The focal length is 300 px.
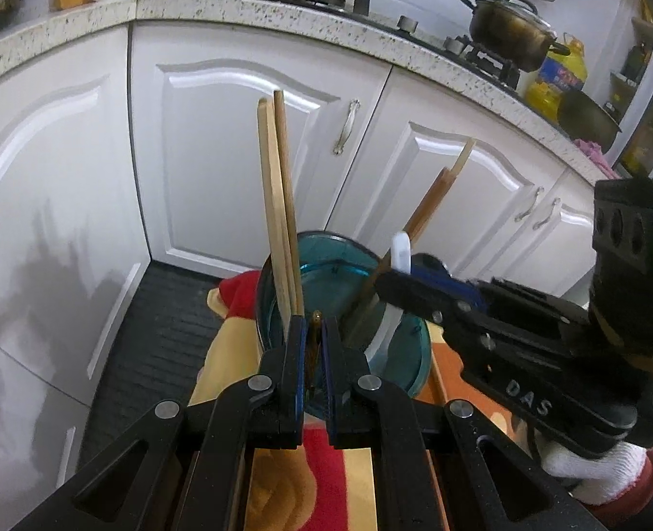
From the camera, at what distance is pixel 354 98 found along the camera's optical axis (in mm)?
422

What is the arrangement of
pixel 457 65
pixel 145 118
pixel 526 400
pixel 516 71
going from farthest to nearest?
pixel 516 71, pixel 145 118, pixel 457 65, pixel 526 400

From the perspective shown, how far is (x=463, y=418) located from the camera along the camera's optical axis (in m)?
0.064

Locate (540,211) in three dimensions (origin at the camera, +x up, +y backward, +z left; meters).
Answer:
(0.121, -0.562, -0.508)

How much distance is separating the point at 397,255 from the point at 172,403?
0.414 ft

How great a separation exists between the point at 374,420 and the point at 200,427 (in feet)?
0.148

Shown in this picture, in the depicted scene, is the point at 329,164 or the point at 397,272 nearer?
the point at 397,272

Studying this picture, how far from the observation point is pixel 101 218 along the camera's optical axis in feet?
1.485

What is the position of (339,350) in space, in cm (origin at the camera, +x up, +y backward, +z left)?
(-2.8, -9.6, -0.4)

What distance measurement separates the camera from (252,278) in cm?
33.1

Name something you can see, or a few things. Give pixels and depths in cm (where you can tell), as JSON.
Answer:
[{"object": "white plastic spoon", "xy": [402, 251], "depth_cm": 15.4}, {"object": "pot", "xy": [508, 31]}, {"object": "thin golden-brown utensil", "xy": [315, 343]}, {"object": "speckled counter", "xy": [266, 6], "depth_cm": 28.9}, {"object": "teal round holder", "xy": [416, 360], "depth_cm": 19.0}]

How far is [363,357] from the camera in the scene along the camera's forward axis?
0.096m

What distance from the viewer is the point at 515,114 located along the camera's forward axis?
15.11 inches

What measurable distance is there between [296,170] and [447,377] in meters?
0.434

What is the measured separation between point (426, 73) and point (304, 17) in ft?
0.640

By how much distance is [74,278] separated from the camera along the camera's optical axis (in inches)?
15.52

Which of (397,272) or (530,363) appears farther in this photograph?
(397,272)

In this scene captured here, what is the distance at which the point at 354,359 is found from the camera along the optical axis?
0.094 m
